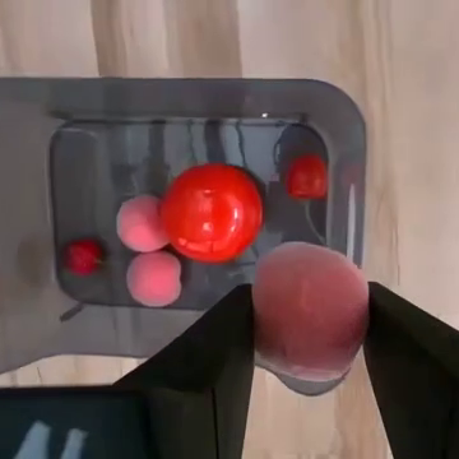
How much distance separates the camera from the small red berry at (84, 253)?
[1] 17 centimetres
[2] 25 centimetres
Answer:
2
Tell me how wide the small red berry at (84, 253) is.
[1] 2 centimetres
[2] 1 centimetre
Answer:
1
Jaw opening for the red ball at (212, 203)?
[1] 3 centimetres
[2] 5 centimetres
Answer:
2
